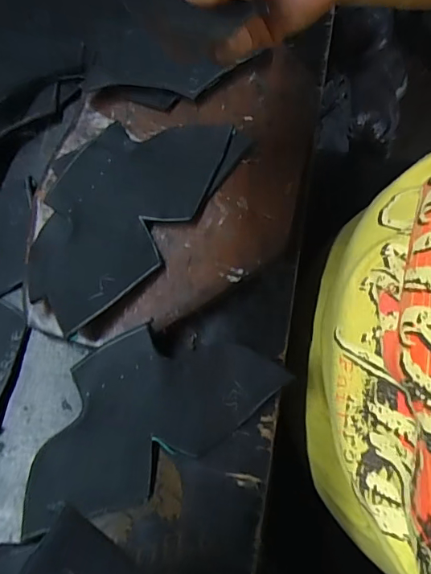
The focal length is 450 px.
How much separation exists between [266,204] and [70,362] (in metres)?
0.17

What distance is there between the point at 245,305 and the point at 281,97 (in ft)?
0.52

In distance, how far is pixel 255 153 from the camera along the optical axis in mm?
318

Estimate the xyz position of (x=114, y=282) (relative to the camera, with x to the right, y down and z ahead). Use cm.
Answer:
(-6.3, -0.3, 28.2)

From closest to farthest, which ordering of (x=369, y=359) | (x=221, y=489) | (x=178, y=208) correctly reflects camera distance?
(x=369, y=359)
(x=221, y=489)
(x=178, y=208)

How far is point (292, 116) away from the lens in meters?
0.33

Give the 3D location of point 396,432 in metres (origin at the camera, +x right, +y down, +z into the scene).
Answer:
(0.087, 0.070, 0.216)

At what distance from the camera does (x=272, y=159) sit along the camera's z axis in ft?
1.04

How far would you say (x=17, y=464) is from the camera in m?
0.28

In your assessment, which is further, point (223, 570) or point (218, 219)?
point (218, 219)

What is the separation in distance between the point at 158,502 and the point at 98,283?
13.8 cm

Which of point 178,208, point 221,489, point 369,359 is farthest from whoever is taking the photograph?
point 178,208

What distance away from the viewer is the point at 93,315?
0.27 meters

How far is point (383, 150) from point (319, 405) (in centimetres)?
89.7

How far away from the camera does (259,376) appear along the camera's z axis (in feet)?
0.92

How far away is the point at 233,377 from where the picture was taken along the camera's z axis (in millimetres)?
281

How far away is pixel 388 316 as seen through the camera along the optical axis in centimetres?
22.2

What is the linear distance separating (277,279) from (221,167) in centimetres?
8.7

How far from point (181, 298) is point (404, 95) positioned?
1.11 metres

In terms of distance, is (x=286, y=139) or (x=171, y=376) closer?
(x=171, y=376)

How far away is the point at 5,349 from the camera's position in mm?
297

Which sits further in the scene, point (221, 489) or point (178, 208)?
point (178, 208)

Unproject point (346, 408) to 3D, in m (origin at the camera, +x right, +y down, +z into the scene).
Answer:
(0.070, 0.066, 0.242)
